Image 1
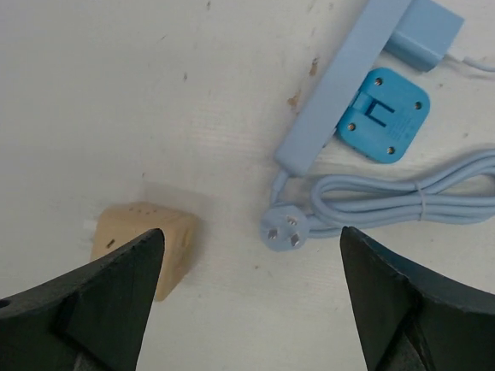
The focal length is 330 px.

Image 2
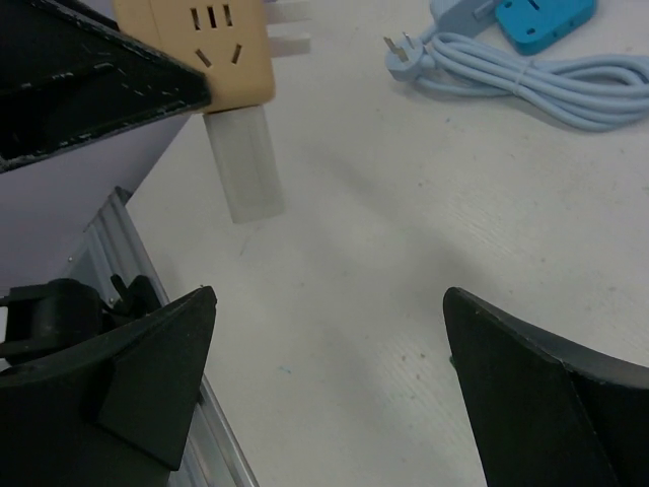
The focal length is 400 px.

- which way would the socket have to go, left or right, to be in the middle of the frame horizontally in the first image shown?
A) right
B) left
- B
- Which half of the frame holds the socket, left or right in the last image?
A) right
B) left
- B
